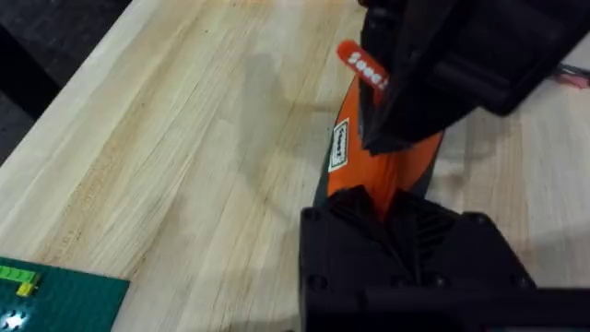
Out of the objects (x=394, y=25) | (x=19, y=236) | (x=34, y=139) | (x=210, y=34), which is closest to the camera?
(x=394, y=25)

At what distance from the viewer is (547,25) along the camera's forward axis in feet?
0.256

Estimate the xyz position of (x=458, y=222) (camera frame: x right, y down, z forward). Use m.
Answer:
(0.074, 0.024, 0.149)

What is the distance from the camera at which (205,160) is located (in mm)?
300

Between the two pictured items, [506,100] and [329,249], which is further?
[329,249]

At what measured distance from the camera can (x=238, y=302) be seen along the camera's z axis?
0.776 ft

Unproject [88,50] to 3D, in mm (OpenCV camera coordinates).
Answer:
(-1034, -605, 1706)

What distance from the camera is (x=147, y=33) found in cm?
39.7

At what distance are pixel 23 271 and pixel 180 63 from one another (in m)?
0.237

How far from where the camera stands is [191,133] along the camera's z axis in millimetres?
316

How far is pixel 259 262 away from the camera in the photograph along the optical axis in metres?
0.250

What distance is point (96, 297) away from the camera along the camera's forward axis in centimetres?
24.4

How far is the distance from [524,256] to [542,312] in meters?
0.165

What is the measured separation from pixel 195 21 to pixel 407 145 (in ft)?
1.154

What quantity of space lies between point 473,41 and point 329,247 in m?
0.092

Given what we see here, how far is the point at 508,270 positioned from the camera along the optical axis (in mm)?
126

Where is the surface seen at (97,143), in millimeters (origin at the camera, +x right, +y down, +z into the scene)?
(-186, -25, 319)

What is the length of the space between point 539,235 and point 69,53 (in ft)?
6.741

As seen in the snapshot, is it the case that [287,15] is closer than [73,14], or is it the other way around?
[287,15]

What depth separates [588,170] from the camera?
26.4 centimetres

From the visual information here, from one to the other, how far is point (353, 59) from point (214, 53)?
27.9cm

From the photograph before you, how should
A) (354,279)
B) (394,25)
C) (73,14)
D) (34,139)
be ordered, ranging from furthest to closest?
(73,14) > (34,139) > (394,25) > (354,279)
